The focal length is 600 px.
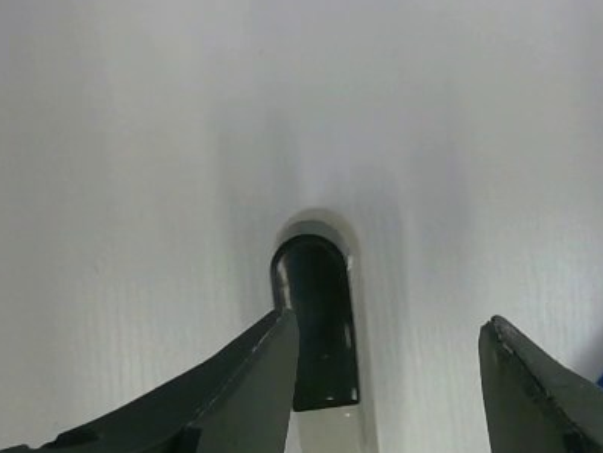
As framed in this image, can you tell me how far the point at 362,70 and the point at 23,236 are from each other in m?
0.162

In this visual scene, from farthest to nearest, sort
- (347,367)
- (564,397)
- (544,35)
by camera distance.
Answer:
1. (544,35)
2. (347,367)
3. (564,397)

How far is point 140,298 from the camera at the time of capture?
268 mm

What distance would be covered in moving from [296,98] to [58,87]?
101 millimetres

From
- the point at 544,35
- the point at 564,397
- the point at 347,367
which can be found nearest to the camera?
the point at 564,397

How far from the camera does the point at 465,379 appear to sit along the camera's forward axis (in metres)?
0.258

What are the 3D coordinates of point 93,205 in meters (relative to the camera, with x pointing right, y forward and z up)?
(-0.088, 0.268, 0.008)

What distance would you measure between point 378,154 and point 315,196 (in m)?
0.033

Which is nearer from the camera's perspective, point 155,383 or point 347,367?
point 347,367

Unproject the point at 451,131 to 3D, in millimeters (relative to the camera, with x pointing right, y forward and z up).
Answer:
(66, 256, 42)

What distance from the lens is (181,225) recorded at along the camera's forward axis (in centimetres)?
26.6

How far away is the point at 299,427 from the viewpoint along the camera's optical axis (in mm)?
215

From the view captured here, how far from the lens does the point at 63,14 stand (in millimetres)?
269

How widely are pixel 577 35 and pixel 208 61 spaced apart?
162 mm

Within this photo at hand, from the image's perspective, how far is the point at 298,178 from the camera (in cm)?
26.2

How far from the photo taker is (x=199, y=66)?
264mm

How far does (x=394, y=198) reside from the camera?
25.9 cm

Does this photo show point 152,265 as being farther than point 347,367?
Yes

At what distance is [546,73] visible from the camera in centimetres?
25.3

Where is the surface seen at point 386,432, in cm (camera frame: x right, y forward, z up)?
(3.8, 26.1, -9.3)

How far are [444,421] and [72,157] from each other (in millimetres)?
199

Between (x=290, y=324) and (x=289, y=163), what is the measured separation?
123 millimetres

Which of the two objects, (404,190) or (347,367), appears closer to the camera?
(347,367)
